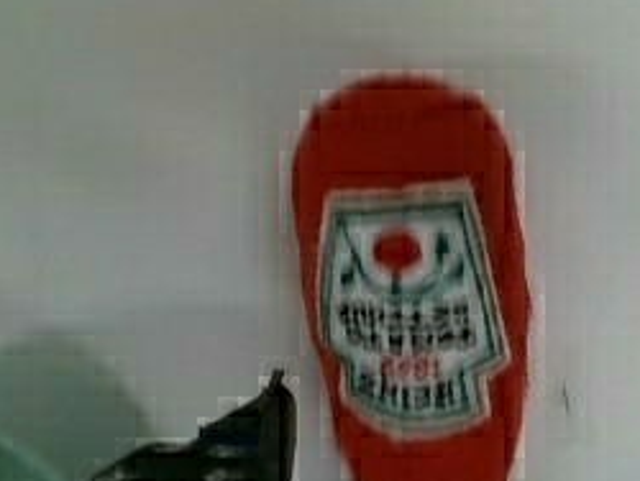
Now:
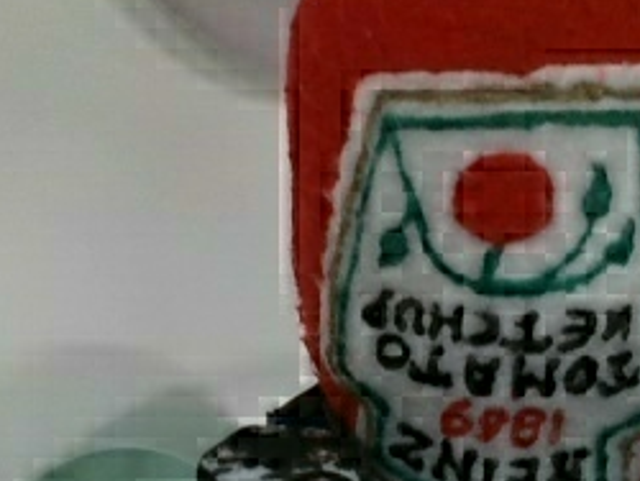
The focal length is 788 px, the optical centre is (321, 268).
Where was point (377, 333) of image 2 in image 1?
moved
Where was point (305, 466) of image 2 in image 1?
on the gripper
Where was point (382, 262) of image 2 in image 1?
moved
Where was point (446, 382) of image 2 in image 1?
moved
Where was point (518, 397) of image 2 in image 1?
moved
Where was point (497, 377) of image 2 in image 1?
moved
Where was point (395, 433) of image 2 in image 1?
moved
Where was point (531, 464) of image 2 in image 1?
moved
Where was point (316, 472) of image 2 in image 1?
on the gripper
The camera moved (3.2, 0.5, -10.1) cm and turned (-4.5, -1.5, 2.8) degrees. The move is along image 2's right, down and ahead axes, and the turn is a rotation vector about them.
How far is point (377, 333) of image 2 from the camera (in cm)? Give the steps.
Same point in image 1: it moved, so can't triangulate
Estimated depth ≈ 12.0 cm
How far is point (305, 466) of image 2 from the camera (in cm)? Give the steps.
Same point in image 1: it moves with the camera, so can't triangulate
Estimated depth ≈ 11.5 cm
